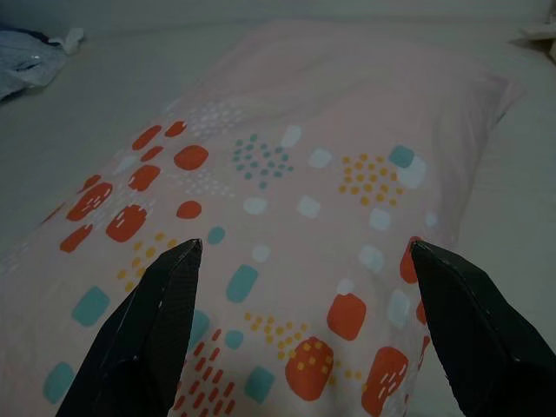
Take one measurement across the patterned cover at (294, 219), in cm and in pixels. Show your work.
Real size ≈ 38.7 cm
Edges: (47, 218), (459, 220)
Size in the image = √((459 - 47)² + (220 - 218)²) = 412 px
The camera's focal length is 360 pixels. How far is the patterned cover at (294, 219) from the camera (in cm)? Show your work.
Depth = focal length × real size / size in the image = 360 × 38.7 / 412 = 33.8 cm
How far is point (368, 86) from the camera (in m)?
0.38
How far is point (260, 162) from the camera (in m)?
0.32
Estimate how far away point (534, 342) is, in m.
0.07
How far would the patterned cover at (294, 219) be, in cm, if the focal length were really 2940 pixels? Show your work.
Depth = focal length × real size / size in the image = 2940 × 38.7 / 412 = 276.2 cm
